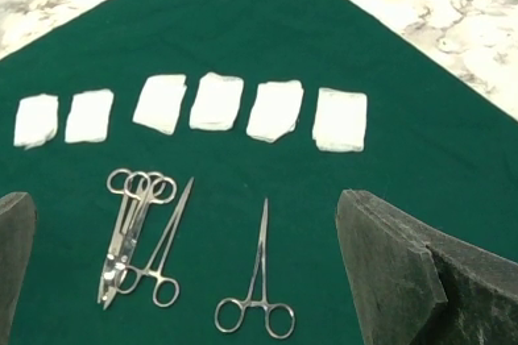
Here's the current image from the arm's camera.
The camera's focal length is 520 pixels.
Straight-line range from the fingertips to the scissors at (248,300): 31.2 centimetres.
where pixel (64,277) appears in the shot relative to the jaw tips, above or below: Below.
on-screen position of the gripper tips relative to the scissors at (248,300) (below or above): Above.
